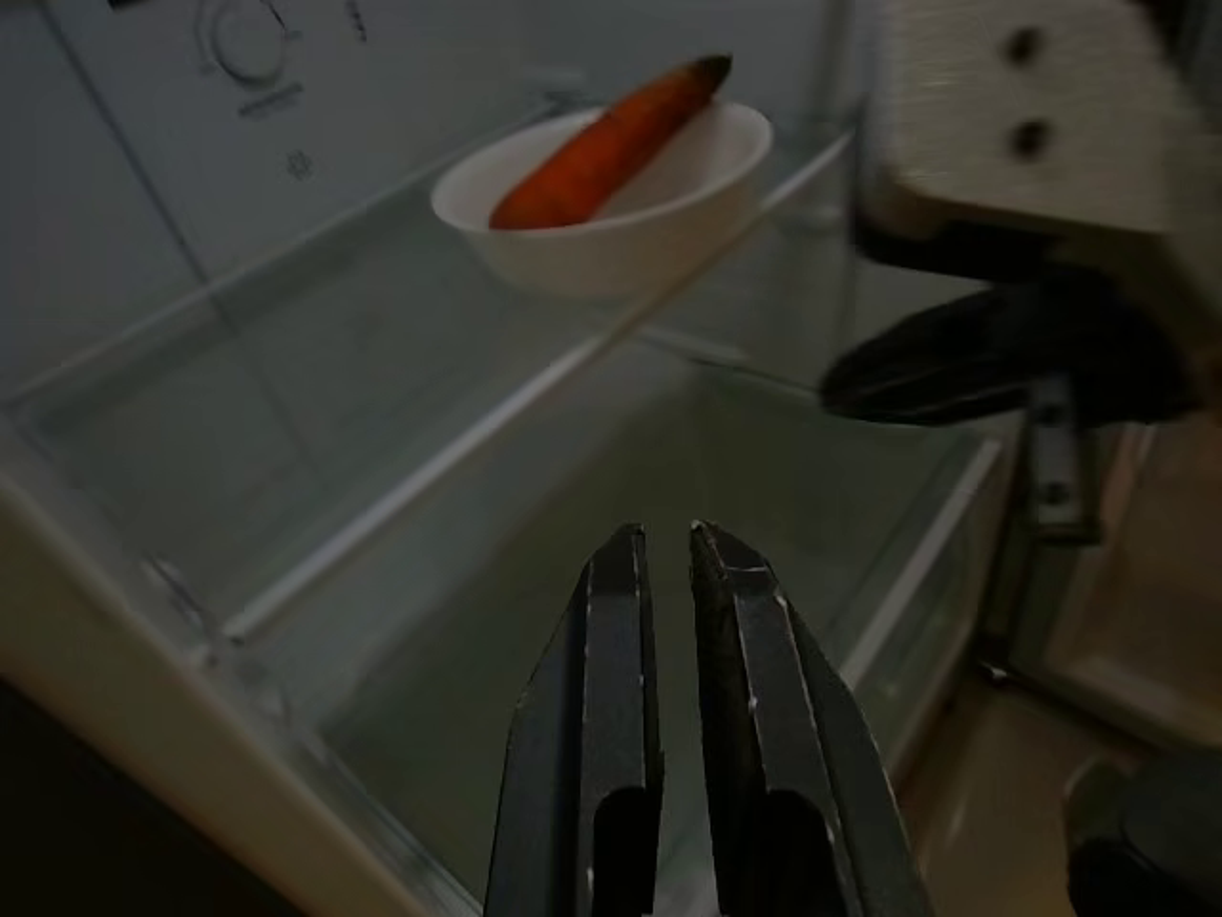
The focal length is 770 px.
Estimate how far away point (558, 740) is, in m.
0.07
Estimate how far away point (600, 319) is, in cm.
33.8
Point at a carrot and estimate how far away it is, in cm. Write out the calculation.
Location: (596, 163)
Endpoints: (594, 123), (636, 172)
Size in pixels = √((636 − 594)² + (172 − 123)²) = 65 px
Physical size ≈ 2.8 cm
Depth = focal length × physical size ÷ size in pixels = 770 × 2.8 ÷ 65 = 33.2 cm
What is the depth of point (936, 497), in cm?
51.1
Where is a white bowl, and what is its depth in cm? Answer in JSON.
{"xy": [718, 151], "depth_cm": 36.1}
